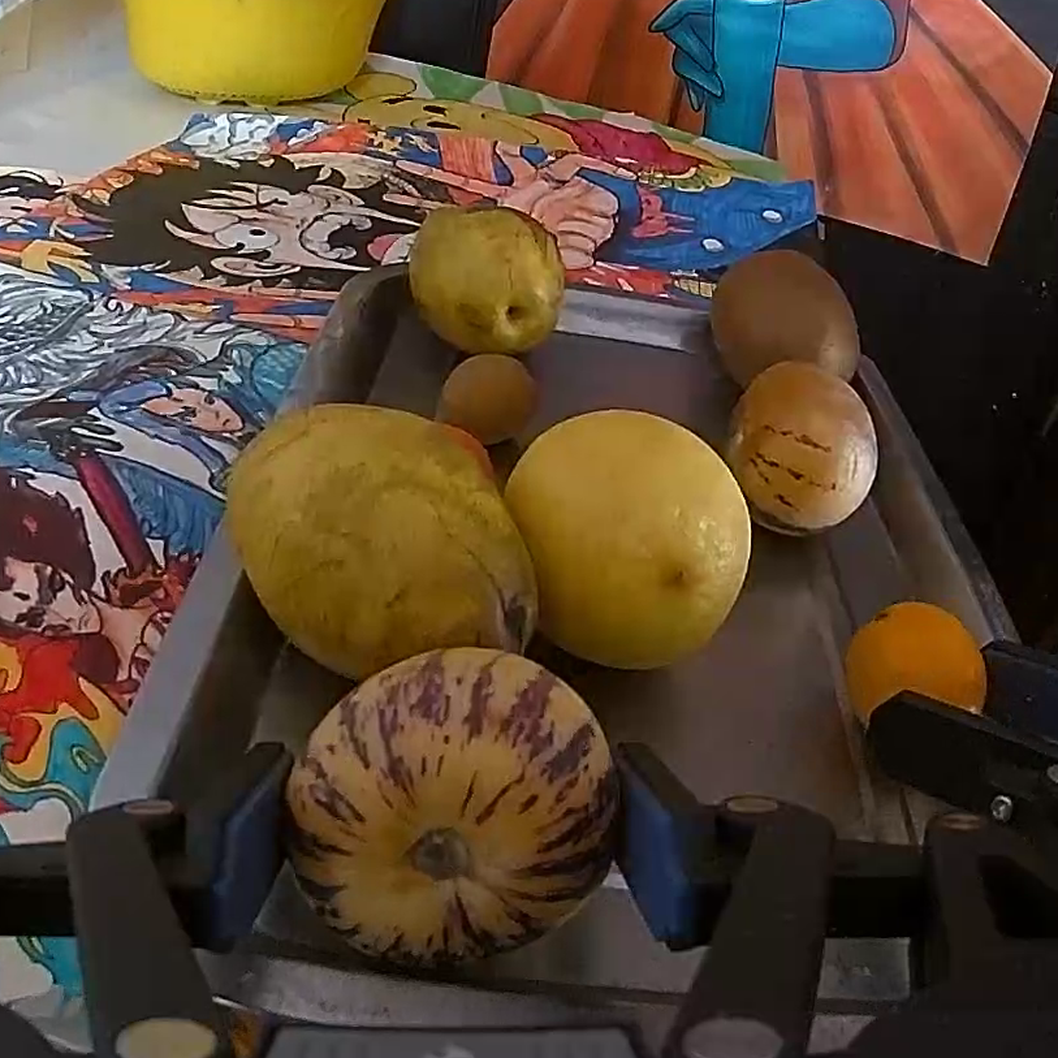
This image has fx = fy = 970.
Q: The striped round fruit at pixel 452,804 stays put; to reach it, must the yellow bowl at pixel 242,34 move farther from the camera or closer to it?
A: Closer
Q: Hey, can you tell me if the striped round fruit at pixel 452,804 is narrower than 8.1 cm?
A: Yep
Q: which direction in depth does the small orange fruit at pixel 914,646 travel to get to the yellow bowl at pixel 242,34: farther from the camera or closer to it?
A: Farther
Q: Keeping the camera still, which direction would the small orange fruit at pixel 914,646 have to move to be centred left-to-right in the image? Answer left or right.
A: Left
